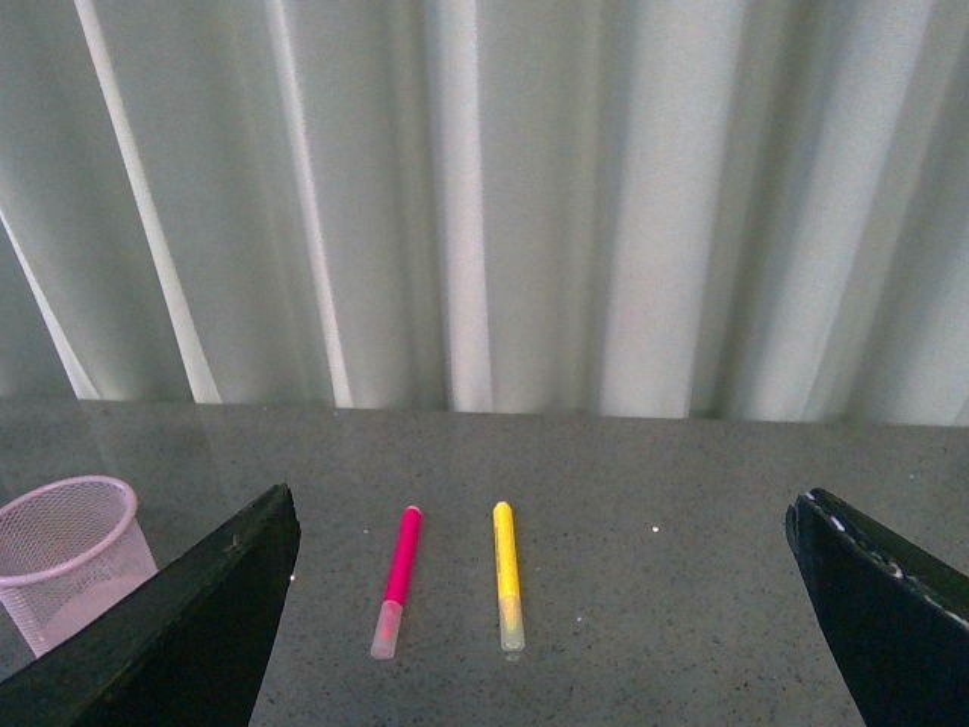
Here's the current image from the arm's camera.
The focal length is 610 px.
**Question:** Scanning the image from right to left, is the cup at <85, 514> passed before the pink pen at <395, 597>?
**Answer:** no

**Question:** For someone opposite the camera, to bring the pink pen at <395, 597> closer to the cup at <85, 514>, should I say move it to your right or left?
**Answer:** right

